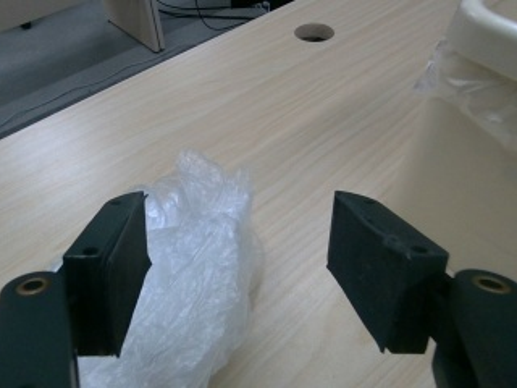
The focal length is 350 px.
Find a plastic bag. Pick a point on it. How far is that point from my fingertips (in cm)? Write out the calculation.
Where the fingertips would meet: at (243, 217), depth ≈ 11.4 cm
Plastic bag: at (506, 109), depth ≈ 15.3 cm
Ahead = object depth - fingertip depth = 15.3 - 11.4 = 3.9 cm
Right of the fingertips ≈ 11.9 cm
Down from the fingertips ≈ -4.5 cm
Total distance = √(ahead² + right² + down²) = √(3.9² + 11.9² + (-4.5)²) = 13.3 cm
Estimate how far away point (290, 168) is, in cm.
30.2
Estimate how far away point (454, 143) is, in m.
0.185
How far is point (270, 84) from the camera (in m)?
0.384
